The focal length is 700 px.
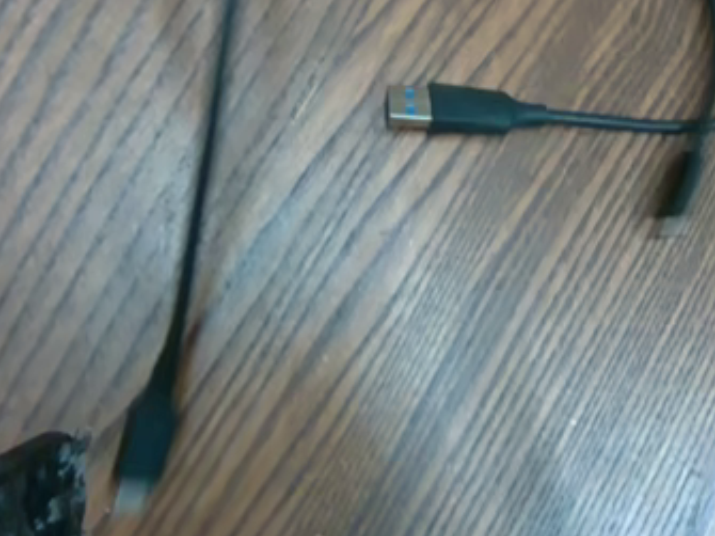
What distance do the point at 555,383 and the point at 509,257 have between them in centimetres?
4.0

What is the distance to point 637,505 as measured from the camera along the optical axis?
20.3cm

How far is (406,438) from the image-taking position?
0.651ft

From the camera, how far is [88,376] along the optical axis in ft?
0.633

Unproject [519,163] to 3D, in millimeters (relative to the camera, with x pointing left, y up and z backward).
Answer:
(-50, 32, -210)

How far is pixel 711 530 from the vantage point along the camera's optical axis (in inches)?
8.04

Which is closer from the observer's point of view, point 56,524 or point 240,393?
point 56,524

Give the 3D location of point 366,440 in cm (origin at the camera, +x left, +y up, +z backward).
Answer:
(-0.3, -4.8, -19.8)

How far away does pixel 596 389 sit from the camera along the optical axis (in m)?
0.205

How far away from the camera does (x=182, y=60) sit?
0.668ft

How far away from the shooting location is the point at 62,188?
197 mm

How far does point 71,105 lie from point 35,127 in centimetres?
1.1

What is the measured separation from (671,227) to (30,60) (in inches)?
7.74

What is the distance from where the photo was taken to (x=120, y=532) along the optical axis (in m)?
0.190

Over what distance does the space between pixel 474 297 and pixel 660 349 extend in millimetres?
62

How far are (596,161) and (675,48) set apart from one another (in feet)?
0.166

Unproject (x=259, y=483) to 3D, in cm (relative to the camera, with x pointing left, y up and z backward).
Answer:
(2.6, -5.8, -19.4)

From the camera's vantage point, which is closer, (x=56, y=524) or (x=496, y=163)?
(x=56, y=524)

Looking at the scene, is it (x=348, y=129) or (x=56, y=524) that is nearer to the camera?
(x=56, y=524)

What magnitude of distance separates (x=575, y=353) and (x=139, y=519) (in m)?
0.129

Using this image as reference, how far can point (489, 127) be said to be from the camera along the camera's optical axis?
20.3 cm
